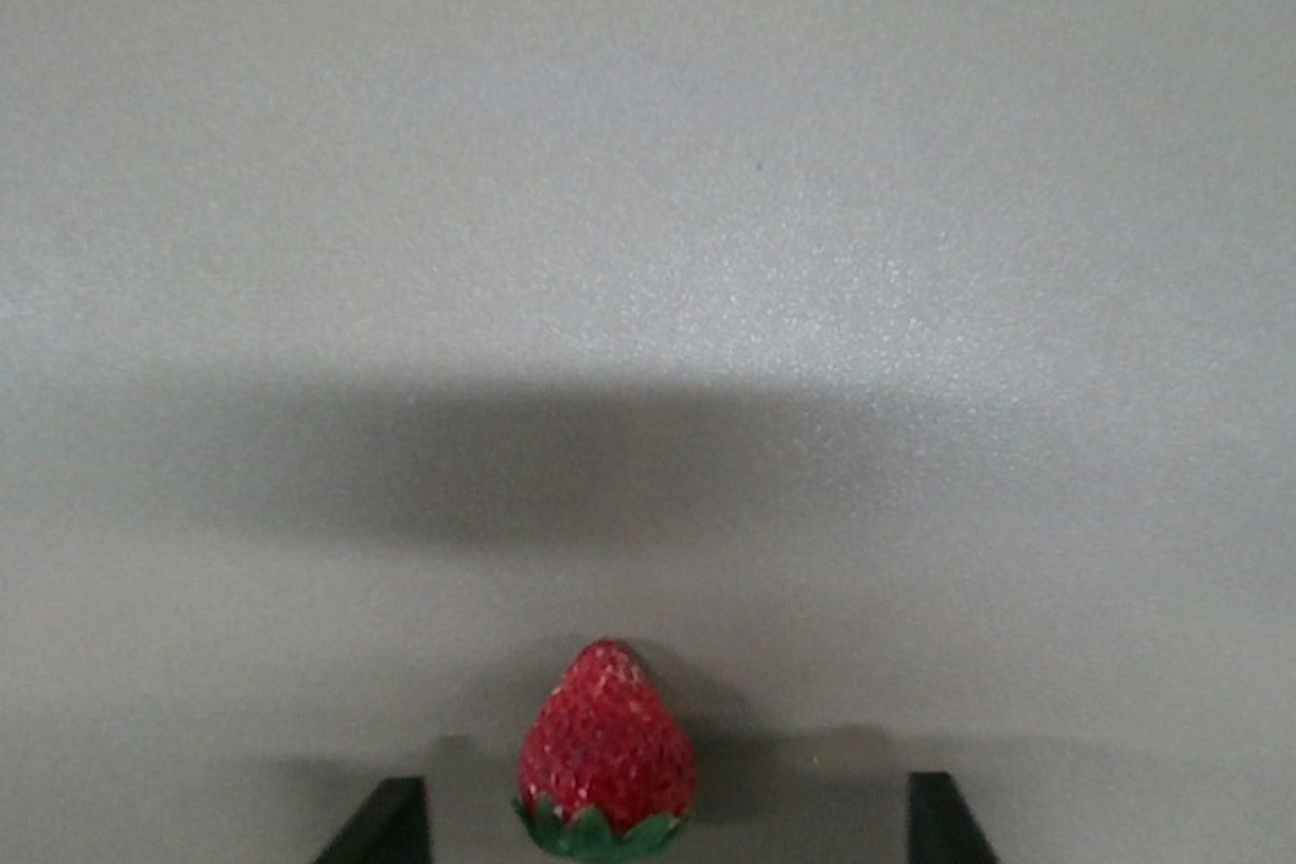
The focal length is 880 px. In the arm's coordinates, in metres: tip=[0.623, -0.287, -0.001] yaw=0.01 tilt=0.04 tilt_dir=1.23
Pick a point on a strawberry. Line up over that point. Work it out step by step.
Strawberry: pixel (610, 765)
Spot straight below the gripper: (670, 806)
Gap right in the picture ≈ -0.009 m
Gap up in the picture ≈ 0.014 m
Picture right, in the arm's axes = (cos(yaw), sin(yaw)) = (cos(0.01), sin(0.01)) = (1.000, 0.010)
Picture up, in the arm's axes = (-sin(yaw), cos(yaw)) = (-0.010, 1.000)
Move = gap right × picture right + gap up × picture up = -0.009 × (1.000, 0.010) + 0.014 × (-0.010, 1.000) = (-0.009, 0.014) m
New position = tip + move = (0.623, -0.287) + (-0.009, 0.014) = (0.614, -0.273) m
Length of the move = √((-0.009)² + 0.014²) = 0.017 m
Lined up already (within 0.02 m)? 0.017 < 0.02, so yes
